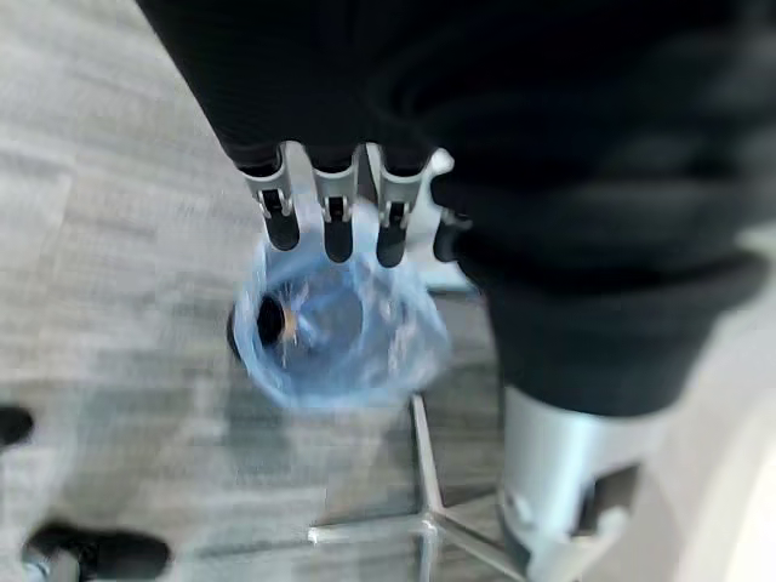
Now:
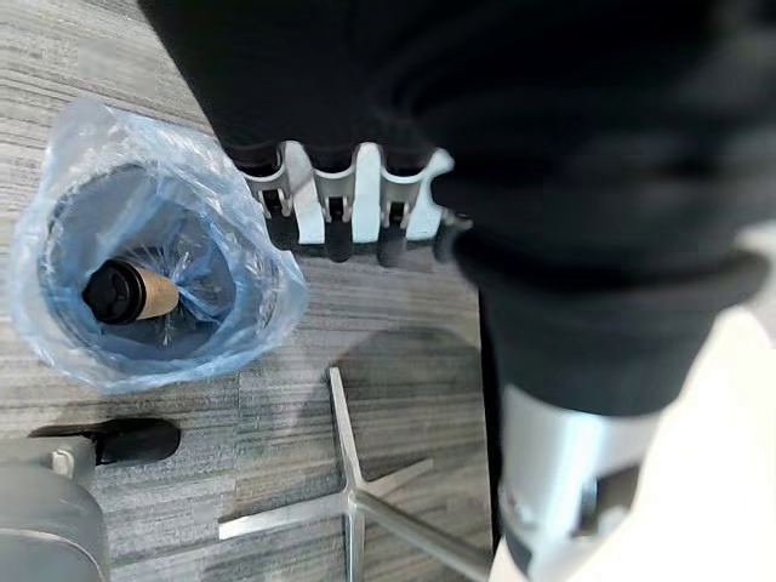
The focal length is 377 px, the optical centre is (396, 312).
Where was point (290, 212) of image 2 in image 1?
on the gripper
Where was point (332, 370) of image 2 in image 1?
[416, 397]
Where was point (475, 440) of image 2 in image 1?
hidden
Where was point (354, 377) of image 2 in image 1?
[436, 406]
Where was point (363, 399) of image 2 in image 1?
[443, 428]
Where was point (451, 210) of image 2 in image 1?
on the gripper
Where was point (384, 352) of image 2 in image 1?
[463, 385]
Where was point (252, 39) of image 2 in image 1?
on the gripper
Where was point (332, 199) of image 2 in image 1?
on the gripper
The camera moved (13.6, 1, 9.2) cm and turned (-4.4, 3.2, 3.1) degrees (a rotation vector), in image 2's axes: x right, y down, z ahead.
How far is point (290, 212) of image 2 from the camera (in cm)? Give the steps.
In image 1: it moves with the camera, so can't triangulate
Estimated depth ≈ 16.8 cm
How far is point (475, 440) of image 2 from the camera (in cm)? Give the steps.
In image 1: hidden, so can't triangulate
Estimated depth ≈ 92.8 cm
